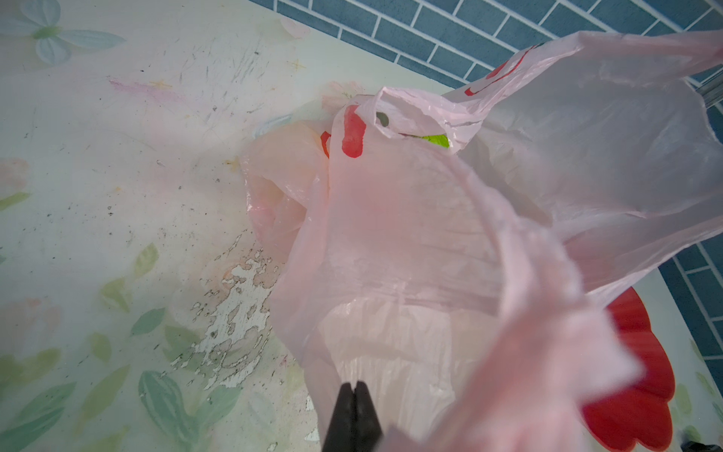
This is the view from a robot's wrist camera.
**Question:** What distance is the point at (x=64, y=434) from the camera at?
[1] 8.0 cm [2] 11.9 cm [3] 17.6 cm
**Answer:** 3

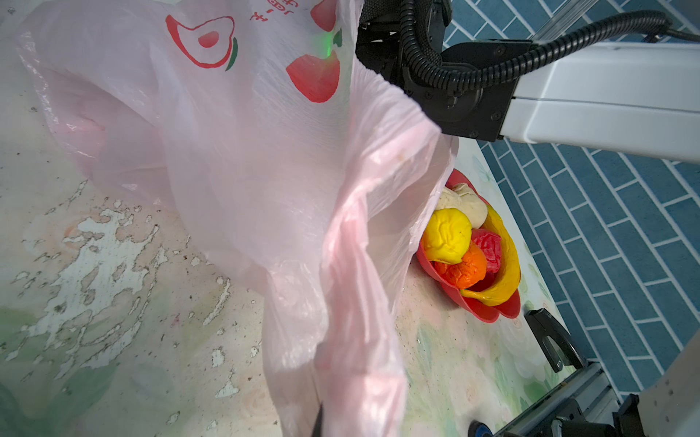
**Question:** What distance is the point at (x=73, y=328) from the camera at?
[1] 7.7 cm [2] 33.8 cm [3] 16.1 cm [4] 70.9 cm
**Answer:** 3

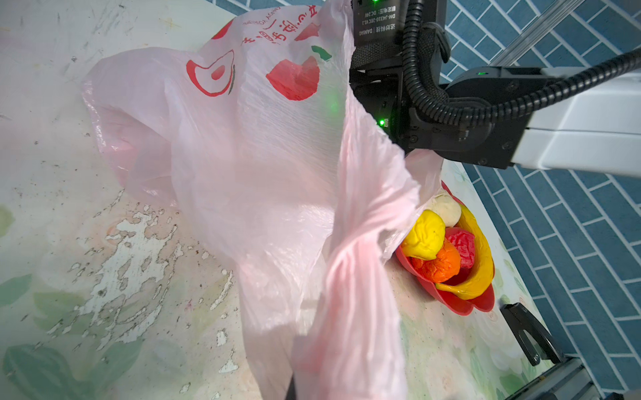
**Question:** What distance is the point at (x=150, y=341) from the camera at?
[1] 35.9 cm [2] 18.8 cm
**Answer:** 2

